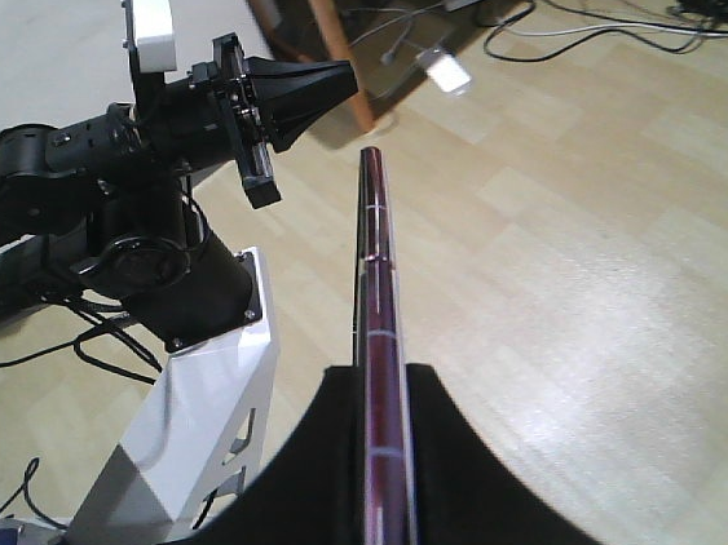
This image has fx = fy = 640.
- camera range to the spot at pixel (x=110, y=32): 147 centimetres.
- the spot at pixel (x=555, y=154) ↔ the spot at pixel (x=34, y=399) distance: 140 centimetres.
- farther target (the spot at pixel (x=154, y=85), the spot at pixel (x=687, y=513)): The spot at pixel (x=687, y=513).
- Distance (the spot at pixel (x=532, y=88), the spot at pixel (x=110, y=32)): 105 centimetres.
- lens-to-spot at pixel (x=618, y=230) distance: 138 centimetres.
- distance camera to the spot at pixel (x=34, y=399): 160 centimetres.
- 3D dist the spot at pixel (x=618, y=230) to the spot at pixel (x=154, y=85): 120 centimetres.
